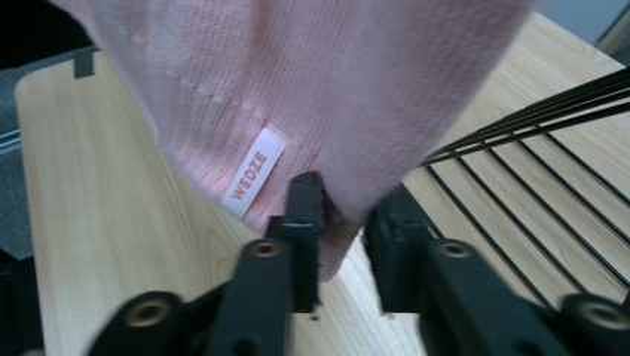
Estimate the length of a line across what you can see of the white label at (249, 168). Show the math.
Real span ≈ 1.2 cm
Opposite edges: (240, 163), (266, 178)
Apparent span = √((266 - 240)² + (178 - 163)²) = 30 px
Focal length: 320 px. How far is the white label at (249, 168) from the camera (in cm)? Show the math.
Depth = focal length × real span / apparent span = 320 × 1.2 / 30 = 12.8 cm
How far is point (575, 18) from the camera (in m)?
1.149
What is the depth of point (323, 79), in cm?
9.7
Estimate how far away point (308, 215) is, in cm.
7.8
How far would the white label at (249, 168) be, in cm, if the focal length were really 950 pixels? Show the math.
Depth = focal length × real span / apparent span = 950 × 1.2 / 30 = 38.0 cm
